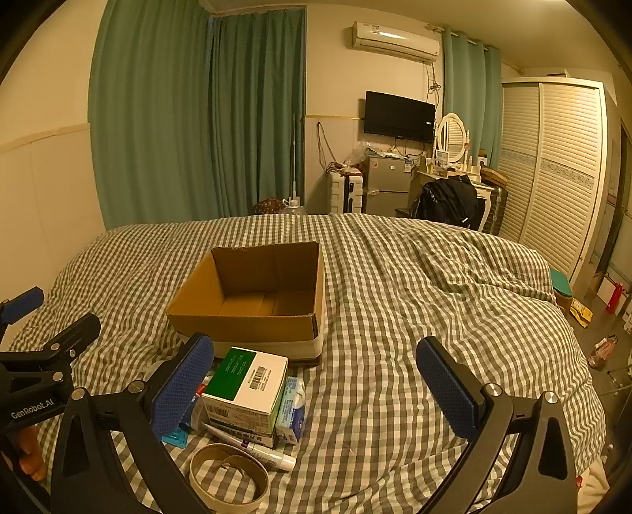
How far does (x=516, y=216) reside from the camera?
6.199 ft

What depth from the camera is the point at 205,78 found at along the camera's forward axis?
1.647 m

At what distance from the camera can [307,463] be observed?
8.33 inches

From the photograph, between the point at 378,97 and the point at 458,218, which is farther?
the point at 378,97

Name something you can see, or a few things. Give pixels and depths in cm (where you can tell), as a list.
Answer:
- white tube [252,444]: 21.1 cm
- green-and-white carton [247,385]: 23.1 cm
- small blue-and-white packet [291,407]: 23.8 cm
- beige tape ring [228,480]

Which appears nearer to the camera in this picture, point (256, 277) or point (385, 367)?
point (385, 367)

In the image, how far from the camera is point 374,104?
6.149 ft

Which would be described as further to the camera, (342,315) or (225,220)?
(225,220)

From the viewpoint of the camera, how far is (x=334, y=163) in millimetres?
2185

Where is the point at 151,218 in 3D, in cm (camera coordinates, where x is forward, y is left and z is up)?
(122.4, 99.7, 28.8)

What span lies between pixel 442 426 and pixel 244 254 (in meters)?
0.433

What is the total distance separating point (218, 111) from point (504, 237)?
10.730ft

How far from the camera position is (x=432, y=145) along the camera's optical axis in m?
2.089

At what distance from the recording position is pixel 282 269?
1.513ft

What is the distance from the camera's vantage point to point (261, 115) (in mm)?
2034

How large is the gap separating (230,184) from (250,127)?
0.630 meters

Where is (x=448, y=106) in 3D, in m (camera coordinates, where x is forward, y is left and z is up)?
(1.858, -1.398, 1.656)

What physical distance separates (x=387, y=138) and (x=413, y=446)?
2.448 meters
